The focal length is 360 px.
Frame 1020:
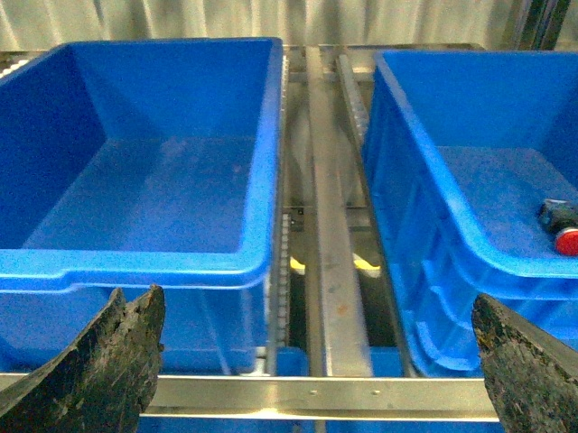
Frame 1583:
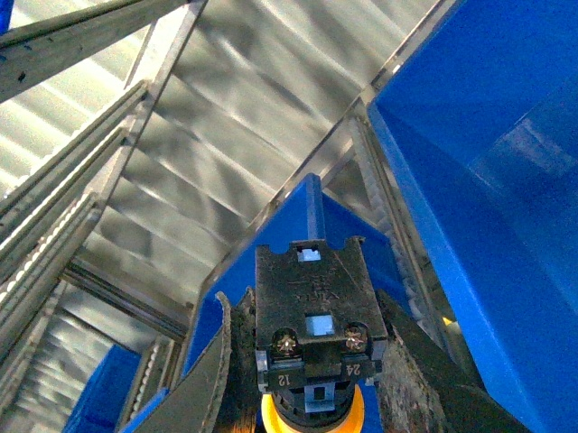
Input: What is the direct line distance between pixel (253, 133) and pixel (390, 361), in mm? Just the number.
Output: 931
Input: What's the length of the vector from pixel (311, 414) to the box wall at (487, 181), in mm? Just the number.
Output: 433
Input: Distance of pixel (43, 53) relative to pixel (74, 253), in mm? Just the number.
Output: 801
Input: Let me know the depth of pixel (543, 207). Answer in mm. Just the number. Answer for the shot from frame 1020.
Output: 495
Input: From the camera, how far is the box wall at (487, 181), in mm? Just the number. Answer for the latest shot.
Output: 446
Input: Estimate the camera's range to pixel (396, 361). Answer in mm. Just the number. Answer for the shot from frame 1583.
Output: 74
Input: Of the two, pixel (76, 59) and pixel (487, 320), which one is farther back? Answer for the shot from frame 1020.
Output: pixel (76, 59)
